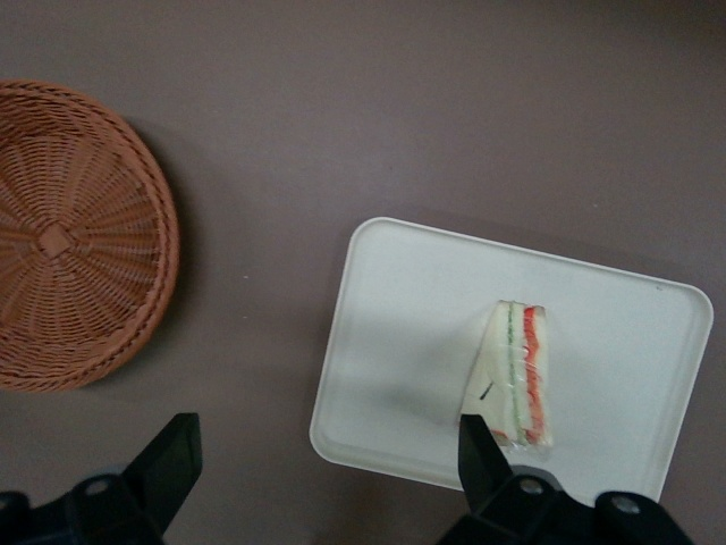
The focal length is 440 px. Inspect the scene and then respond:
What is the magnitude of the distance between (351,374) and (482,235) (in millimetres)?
199

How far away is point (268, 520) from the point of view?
1.589ft

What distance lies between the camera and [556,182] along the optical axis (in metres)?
0.444

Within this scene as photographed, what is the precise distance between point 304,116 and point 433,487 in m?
0.415

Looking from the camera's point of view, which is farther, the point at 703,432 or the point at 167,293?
the point at 703,432

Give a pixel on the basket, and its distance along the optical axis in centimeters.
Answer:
[68,239], 44.8 centimeters

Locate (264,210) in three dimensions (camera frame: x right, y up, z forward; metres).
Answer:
(-0.105, 0.070, 0.455)

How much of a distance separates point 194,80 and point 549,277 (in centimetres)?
41.5

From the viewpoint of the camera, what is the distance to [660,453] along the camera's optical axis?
46.1 cm

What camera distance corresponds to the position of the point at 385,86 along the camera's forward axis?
0.442 meters

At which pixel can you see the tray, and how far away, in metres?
(408, 329), 0.460 metres

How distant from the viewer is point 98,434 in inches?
18.92

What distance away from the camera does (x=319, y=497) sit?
1.576 feet

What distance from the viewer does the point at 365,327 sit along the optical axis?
0.461 metres

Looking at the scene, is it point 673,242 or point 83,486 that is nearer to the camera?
point 83,486

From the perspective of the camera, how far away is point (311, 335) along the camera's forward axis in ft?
1.526

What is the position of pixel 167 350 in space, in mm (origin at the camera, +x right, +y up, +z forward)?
(-213, -77, 470)

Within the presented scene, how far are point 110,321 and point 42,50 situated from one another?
285mm

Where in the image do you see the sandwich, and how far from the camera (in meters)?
(517, 375), 0.411 meters

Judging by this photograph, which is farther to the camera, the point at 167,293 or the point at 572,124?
the point at 572,124
